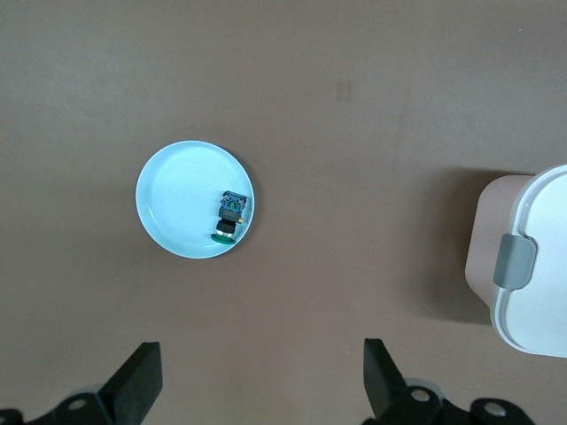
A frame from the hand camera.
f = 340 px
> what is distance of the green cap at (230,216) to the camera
The green cap at (230,216) sits about 515 millimetres away.
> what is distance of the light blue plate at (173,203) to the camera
The light blue plate at (173,203) sits about 541 millimetres away.
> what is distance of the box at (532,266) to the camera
The box at (532,266) sits about 391 millimetres away.
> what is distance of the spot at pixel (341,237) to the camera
The spot at pixel (341,237) sits about 548 millimetres away.
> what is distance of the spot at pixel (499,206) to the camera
The spot at pixel (499,206) sits about 444 millimetres away.
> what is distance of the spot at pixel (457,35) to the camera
The spot at pixel (457,35) sits about 486 millimetres away.
